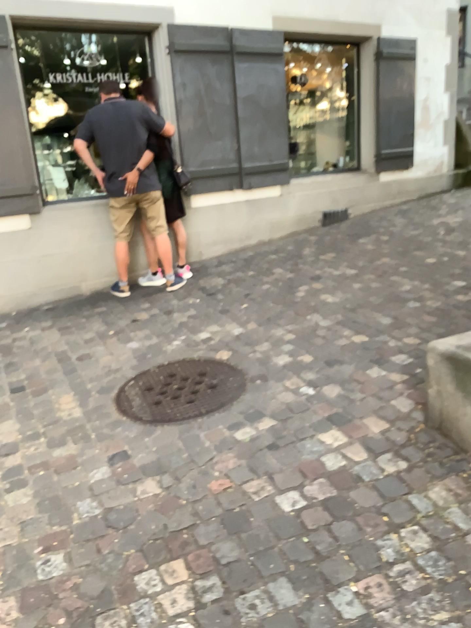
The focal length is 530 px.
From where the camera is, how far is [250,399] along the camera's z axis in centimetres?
263

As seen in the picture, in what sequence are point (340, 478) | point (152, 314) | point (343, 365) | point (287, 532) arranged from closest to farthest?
point (287, 532)
point (340, 478)
point (343, 365)
point (152, 314)

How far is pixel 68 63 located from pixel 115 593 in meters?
4.11

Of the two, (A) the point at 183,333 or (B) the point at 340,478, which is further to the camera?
(A) the point at 183,333

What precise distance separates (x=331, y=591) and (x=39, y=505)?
1.13 metres

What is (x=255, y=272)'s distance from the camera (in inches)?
182

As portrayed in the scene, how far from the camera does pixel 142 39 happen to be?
4.56 meters

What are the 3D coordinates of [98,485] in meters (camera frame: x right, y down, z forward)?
(-0.55, 0.69, 2.10)

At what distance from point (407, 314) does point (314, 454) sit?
1.60 metres

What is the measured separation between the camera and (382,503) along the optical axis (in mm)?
1896

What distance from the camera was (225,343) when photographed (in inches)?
131

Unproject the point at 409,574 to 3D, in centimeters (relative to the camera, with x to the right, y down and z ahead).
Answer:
(53, 81, 162)

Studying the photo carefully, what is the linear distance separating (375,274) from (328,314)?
874mm

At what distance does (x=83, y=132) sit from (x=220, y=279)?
160 cm

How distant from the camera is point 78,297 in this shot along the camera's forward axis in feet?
14.9

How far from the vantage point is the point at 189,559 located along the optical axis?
1.72 metres

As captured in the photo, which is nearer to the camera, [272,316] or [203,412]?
[203,412]

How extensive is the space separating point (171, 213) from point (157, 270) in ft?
1.67

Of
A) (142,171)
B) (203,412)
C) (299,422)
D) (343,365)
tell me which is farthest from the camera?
(142,171)

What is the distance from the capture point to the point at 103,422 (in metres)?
2.56

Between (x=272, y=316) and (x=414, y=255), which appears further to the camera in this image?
(x=414, y=255)

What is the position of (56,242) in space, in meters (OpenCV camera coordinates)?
(-1.51, -0.58, 4.42)

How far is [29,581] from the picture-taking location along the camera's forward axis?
1.69m
